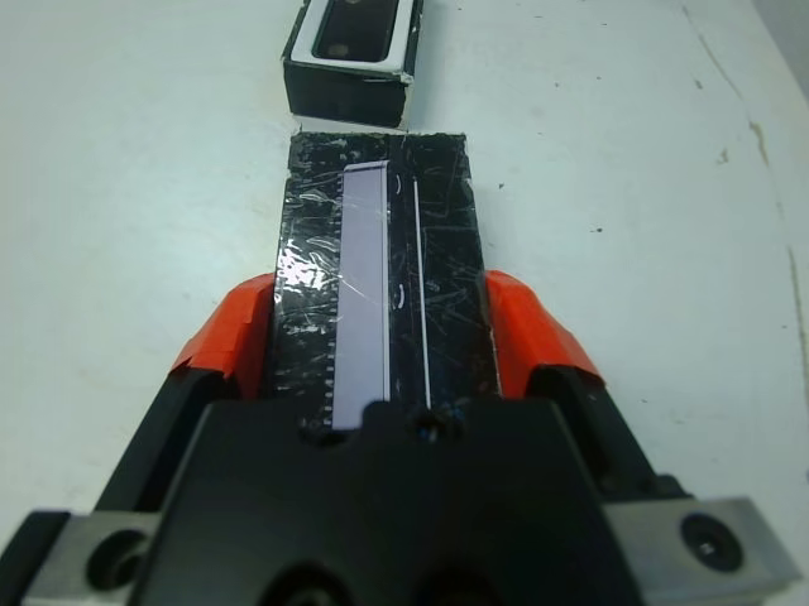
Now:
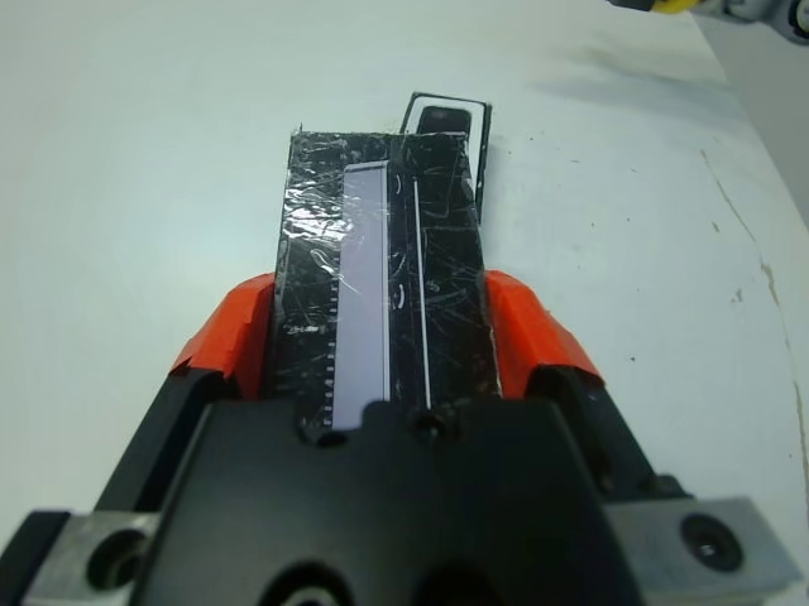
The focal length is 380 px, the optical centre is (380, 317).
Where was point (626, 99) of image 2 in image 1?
out of view
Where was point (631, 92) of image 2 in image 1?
out of view
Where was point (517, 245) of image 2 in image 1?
[466, 112]
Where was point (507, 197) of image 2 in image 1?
[455, 59]
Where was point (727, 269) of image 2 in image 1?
[711, 129]
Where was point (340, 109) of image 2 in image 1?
out of view
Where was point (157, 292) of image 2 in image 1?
[19, 193]
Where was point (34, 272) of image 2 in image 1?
out of view
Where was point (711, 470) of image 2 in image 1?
[688, 347]
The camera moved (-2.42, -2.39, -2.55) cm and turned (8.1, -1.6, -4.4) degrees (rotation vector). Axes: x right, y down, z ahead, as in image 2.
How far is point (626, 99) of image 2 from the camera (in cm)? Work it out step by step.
In image 1: out of view, so can't triangulate
Depth by eye ≈ 29.8 cm
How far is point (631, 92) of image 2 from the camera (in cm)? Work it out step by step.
In image 1: out of view, so can't triangulate
Depth by eye ≈ 30.4 cm
